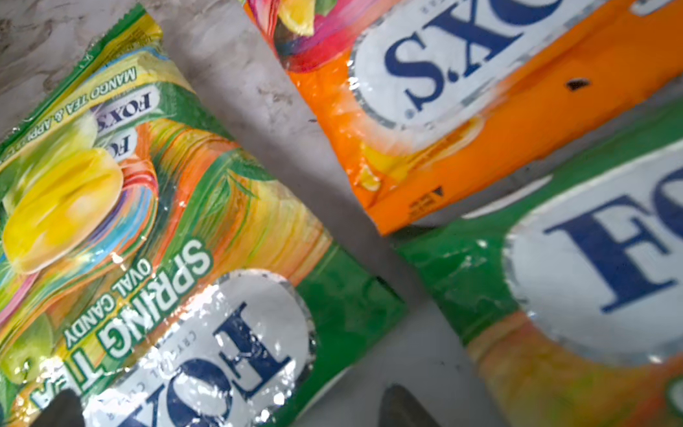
> More than 7.8 centimetres between the camera and the surface at column 323, row 51? Yes or no?
Yes.
> distance camera the surface at column 76, row 361
Give it in centimetres. Tell me briefly.
It's about 12.6 centimetres away.
> Give me the range from the camera to the surface at column 147, row 213. Give it in centimetres. Tell me briefly.
It's roughly 13.1 centimetres from the lens.
> What distance is there between the surface at column 76, row 361 and the surface at column 410, row 144 in centimetres? Tell me briefly.
Approximately 11.9 centimetres.
> Measure the surface at column 323, row 51 to the surface at column 4, row 367, straight line. Give it in centimetres. Tell me briefly.
It's about 14.3 centimetres.
> What's the range from the camera to the surface at column 410, row 144 in centimetres? Tell me briefly.
Close to 13.4 centimetres.
> Estimate the distance from the camera to the surface at column 571, row 129. Give it in centimetres. Tell me briefly.
I'd estimate 13.4 centimetres.
> Could you tell me how far apart the surface at column 571, row 129 and the surface at column 252, row 17 really are in centimetres? Tell me briefly.
About 10.3 centimetres.
